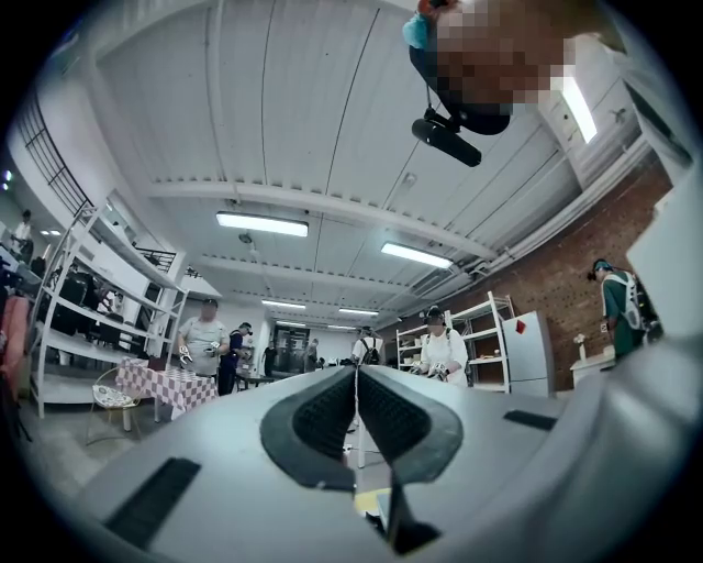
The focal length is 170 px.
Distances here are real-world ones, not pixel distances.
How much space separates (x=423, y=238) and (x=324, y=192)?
1679 mm

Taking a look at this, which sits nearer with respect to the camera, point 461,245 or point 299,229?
point 299,229

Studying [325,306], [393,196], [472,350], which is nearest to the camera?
[393,196]

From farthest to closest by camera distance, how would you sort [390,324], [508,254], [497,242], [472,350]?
[390,324], [472,350], [497,242], [508,254]

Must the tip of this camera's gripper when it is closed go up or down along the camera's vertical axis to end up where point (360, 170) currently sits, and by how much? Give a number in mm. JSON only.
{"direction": "up", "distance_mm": 1271}

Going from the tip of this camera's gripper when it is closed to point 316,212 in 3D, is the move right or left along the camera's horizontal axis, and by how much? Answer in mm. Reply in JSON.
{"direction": "left", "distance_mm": 530}

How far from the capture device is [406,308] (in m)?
5.128

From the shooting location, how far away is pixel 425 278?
138.59 inches

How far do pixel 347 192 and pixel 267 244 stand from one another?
5.931ft

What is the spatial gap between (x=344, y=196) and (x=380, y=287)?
99.81 inches

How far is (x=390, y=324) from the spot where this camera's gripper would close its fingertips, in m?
5.839

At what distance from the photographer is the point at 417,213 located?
6.886 feet

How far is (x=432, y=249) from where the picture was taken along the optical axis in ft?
9.091

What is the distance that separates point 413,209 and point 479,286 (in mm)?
2346

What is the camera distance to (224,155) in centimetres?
129.1

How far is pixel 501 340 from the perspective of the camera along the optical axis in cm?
187.0

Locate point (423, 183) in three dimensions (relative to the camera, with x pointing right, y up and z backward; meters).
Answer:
(0.798, 1.160, -1.674)

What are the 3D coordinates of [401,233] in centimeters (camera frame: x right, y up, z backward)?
(73.3, 77.1, -248.8)

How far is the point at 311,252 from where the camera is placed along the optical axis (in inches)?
117.67

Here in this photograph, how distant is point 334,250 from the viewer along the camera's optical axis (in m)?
2.917

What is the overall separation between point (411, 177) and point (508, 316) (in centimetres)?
284.6

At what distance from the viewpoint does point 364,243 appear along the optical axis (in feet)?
9.008

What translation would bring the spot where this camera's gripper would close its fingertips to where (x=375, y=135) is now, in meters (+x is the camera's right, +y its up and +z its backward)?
(0.183, 1.436, -1.136)

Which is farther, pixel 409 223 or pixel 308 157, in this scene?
pixel 409 223

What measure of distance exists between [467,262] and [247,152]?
4.023m

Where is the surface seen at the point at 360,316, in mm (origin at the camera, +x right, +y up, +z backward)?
(199, -1106, -5375)
